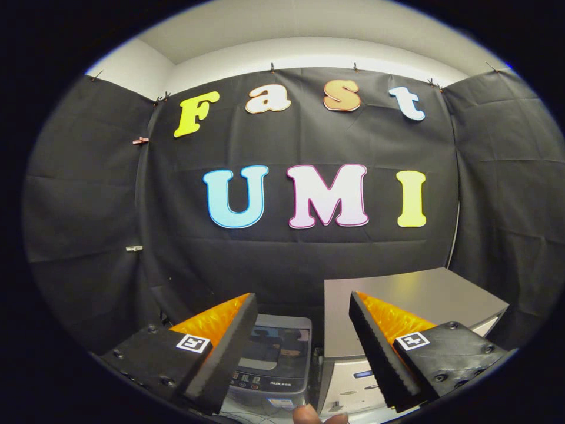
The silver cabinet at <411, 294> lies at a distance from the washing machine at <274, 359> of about 0.400 m.
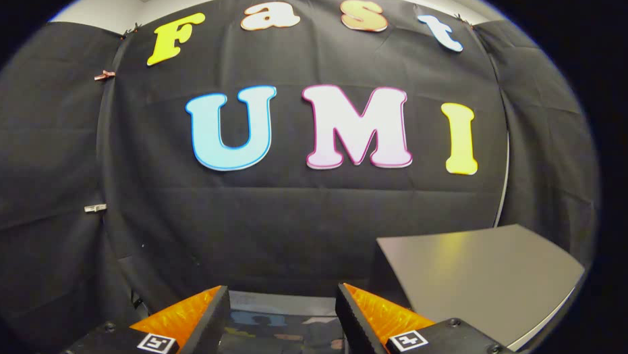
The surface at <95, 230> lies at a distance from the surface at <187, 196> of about 0.538 m.
